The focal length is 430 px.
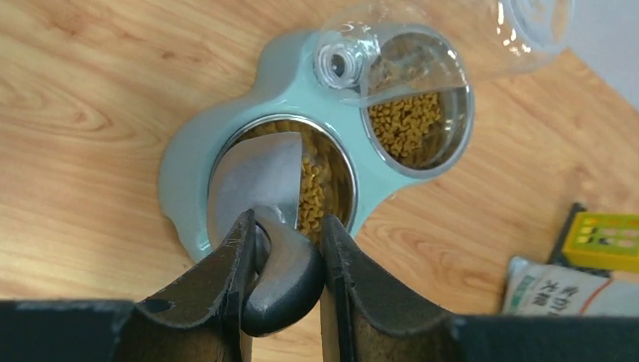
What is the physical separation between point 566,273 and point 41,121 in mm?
506

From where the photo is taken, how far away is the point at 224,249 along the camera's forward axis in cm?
10.6

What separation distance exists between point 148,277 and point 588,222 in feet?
1.775

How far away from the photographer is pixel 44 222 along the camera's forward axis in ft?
0.892

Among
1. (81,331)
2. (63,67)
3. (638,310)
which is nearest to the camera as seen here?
(81,331)

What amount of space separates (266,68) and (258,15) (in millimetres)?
50

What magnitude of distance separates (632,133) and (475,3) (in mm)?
654

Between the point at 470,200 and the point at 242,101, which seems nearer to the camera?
the point at 242,101

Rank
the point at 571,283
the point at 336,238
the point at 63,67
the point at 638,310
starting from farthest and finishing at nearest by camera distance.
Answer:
the point at 571,283, the point at 638,310, the point at 63,67, the point at 336,238

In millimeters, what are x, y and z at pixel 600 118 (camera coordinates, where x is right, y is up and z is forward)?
(411, 92, 644)

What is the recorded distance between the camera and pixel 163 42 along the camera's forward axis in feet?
1.028

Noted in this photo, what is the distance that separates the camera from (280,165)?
18.1 cm

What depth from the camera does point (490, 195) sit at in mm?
512

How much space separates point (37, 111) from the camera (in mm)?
270

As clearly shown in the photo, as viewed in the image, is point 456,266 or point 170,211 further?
point 456,266

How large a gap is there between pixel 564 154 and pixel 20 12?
62.4 centimetres

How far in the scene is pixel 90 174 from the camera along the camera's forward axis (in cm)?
28.7

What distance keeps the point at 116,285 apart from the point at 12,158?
109 millimetres

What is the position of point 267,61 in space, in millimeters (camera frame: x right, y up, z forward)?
(-42, 97, 345)

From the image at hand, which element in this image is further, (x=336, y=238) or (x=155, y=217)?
(x=155, y=217)

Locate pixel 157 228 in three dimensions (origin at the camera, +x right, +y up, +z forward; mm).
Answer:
(-121, -35, 311)

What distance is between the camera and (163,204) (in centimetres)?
31.0

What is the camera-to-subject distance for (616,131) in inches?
26.26
